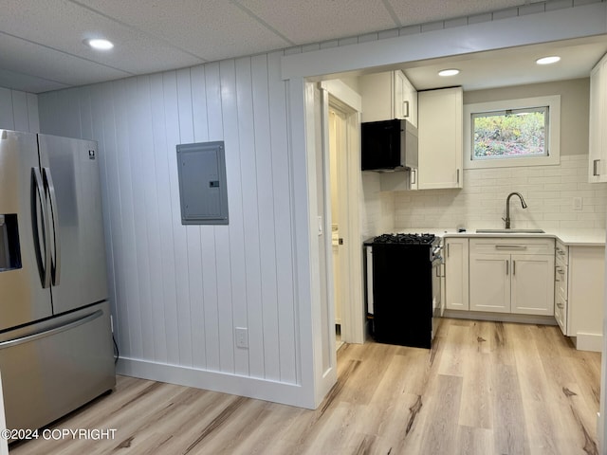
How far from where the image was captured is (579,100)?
162 inches

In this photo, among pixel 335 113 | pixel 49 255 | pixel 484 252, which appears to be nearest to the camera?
pixel 49 255

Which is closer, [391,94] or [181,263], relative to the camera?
[181,263]

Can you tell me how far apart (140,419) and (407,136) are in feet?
9.53

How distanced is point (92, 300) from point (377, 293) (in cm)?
218

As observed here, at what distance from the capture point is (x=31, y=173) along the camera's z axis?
2.38 meters

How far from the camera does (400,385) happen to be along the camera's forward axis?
9.39ft

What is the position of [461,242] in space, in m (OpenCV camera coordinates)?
(1.54, 0.14, 4.13)

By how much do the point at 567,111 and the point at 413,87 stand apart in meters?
1.55

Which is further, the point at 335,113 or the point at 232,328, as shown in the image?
the point at 335,113

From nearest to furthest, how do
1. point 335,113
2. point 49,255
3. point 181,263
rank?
point 49,255
point 181,263
point 335,113

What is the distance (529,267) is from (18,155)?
4052 millimetres

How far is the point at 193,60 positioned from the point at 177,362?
2031mm

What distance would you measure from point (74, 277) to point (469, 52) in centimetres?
258

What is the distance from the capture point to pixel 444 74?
372 centimetres

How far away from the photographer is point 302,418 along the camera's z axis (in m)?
2.48

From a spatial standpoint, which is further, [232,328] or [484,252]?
[484,252]

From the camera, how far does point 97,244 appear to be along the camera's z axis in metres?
2.82

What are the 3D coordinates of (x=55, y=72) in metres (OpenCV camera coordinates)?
(-1.58, -0.99, 2.71)

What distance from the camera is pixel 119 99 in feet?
9.70

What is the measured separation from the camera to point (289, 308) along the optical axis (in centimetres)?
260

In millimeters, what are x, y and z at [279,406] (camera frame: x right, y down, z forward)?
(-151, 1115, 2643)

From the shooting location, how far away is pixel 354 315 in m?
3.64
